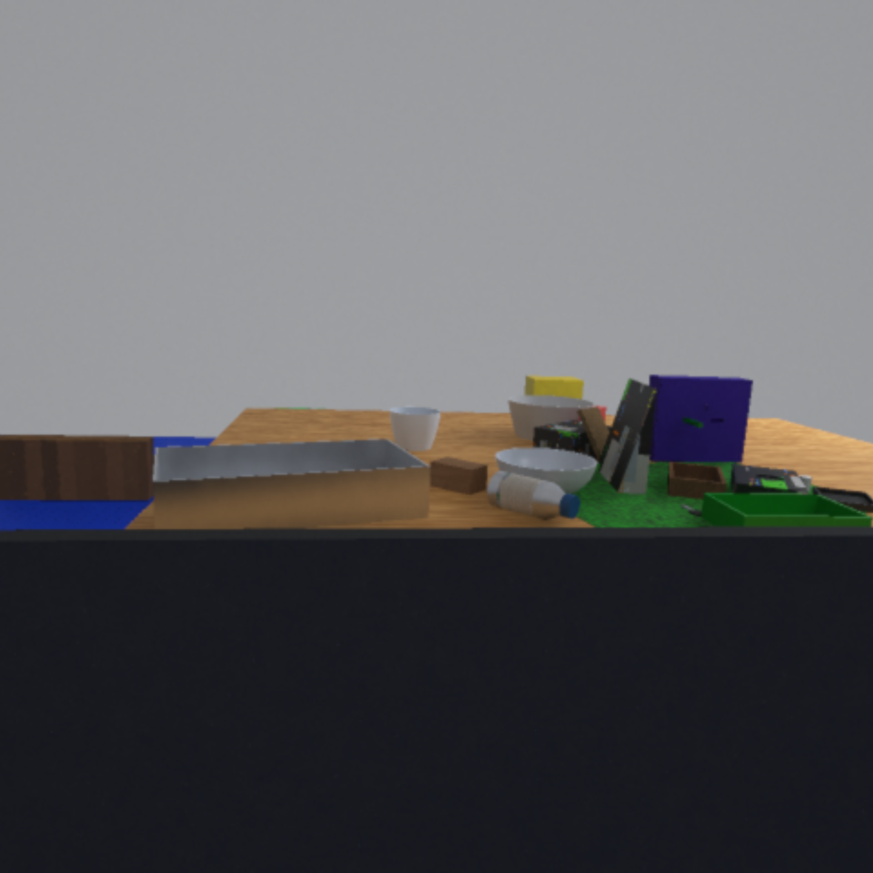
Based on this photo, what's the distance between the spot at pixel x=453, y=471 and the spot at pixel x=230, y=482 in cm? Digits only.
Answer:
33.7
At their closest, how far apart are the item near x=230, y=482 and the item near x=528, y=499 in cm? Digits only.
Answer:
8.7
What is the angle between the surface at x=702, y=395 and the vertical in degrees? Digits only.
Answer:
1
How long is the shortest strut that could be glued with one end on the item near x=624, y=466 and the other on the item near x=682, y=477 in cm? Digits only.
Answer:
3.2
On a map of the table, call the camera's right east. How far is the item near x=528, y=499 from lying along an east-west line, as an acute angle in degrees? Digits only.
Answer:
40
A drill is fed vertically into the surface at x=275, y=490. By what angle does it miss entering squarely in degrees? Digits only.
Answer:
90
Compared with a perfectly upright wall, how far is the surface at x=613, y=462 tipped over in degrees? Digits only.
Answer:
15
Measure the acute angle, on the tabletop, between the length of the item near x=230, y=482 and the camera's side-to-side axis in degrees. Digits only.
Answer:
22
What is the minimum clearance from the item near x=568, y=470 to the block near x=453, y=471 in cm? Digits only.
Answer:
1.3
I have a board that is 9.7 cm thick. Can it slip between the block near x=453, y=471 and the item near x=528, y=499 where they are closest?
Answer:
No
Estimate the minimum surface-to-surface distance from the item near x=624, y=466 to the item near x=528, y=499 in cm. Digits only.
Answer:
16.8
